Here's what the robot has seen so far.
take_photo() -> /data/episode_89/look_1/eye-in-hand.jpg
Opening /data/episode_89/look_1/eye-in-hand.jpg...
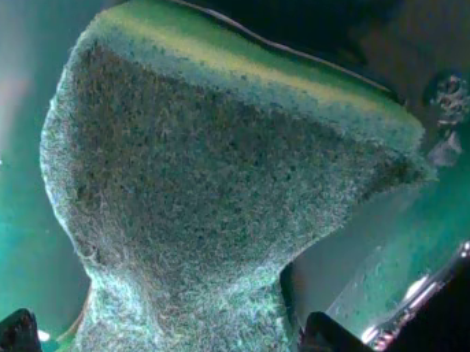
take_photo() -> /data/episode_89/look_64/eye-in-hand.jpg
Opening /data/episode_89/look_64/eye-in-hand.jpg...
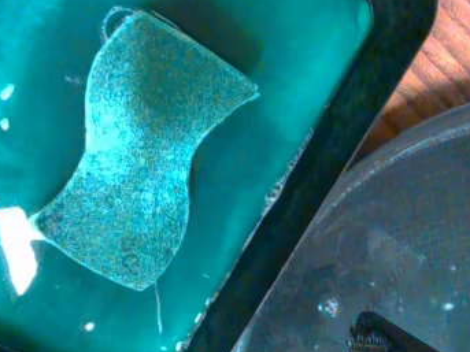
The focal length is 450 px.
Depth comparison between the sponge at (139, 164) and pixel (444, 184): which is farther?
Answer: Pixel (444, 184).
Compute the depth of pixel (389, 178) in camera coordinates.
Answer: ~252 mm.
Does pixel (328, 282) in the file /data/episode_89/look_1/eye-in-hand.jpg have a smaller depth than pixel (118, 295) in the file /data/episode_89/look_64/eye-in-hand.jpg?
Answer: Yes.
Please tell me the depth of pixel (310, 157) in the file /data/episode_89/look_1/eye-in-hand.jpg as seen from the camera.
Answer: ~76 mm.
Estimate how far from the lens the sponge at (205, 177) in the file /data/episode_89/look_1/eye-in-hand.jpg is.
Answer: ~78 mm.
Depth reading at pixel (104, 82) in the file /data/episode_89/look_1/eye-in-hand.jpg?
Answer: ~74 mm.
